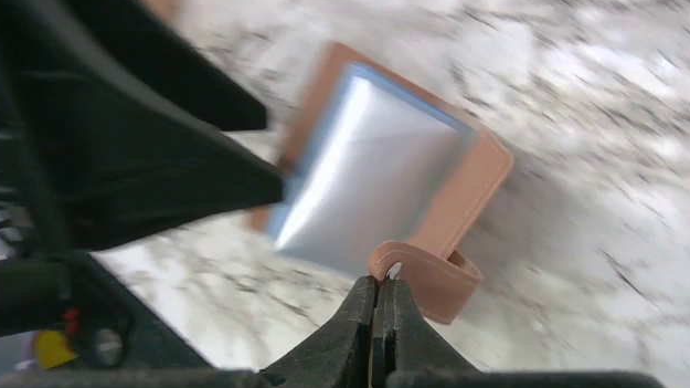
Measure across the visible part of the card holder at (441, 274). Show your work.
Actual span ≈ 7.6 cm
Opposite edges: (286, 137), (474, 220)
Span in pixels = √((474 - 286)² + (220 - 137)²) = 206 px
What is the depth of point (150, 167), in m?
0.168
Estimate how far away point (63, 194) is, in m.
0.154
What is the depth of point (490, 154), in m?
0.162
